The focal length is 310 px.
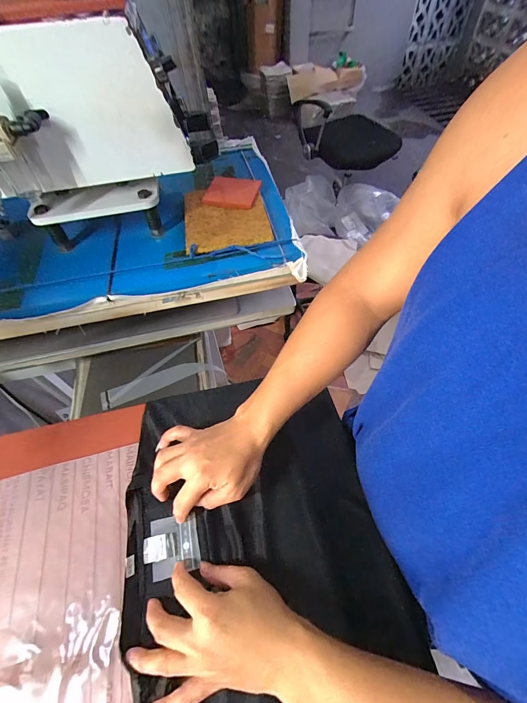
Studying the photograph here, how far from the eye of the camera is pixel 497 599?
0.19m

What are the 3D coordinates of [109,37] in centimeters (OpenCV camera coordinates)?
(-15.7, -32.0, 32.0)

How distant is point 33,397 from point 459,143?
1336 mm

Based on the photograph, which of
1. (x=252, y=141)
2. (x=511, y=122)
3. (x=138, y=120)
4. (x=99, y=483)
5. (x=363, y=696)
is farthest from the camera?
(x=252, y=141)

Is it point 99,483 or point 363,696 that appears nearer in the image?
point 363,696

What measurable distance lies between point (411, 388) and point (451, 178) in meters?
0.15

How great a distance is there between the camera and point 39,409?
1126 mm

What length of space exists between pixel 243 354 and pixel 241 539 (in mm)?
1310

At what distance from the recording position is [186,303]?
0.50m

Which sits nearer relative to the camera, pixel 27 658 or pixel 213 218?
pixel 27 658

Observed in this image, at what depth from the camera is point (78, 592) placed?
35.8 cm

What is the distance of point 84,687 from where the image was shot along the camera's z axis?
0.31m

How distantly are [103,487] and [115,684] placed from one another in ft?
0.64

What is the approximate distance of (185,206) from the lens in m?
0.56

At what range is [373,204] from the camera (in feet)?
6.75

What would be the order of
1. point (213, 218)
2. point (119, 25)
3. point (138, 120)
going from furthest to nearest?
point (213, 218) > point (138, 120) > point (119, 25)

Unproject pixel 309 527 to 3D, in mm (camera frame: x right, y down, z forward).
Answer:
(58, 222, 396)

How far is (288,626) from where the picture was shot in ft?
0.92

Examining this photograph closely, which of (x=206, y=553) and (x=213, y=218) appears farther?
(x=213, y=218)

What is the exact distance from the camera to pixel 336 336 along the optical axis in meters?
0.36

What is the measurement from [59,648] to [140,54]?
2.109 feet

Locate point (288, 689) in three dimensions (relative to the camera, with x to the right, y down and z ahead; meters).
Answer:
(0.021, 0.279, 0.258)

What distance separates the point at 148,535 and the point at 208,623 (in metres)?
0.14
